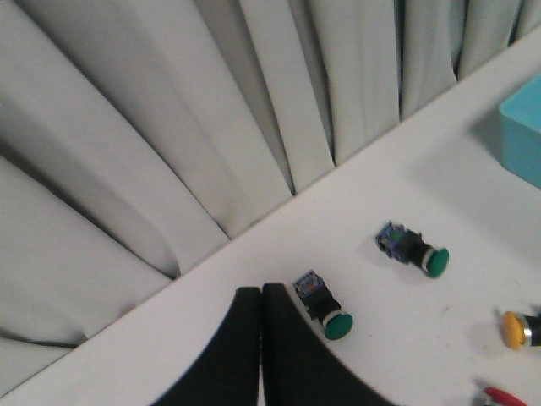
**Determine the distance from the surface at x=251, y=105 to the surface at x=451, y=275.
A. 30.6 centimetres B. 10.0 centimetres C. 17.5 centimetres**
A. 30.6 centimetres

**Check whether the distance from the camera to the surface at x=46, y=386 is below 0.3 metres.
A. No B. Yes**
A. No

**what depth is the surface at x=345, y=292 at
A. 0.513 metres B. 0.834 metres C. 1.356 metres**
A. 0.513 metres

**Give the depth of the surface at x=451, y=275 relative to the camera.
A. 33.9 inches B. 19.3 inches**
B. 19.3 inches

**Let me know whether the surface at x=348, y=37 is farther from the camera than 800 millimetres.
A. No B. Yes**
A. No

